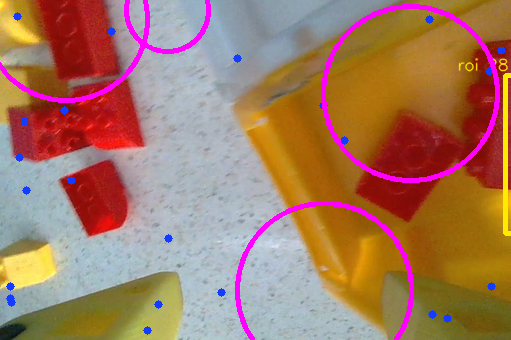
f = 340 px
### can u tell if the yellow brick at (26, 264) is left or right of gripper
With the gripper as reference, the yellow brick at (26, 264) sits to the left.

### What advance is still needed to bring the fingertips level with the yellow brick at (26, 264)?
In the gripper's forward direction, the gap from the tips to the yellow brick at (26, 264) measures 14.7 cm.

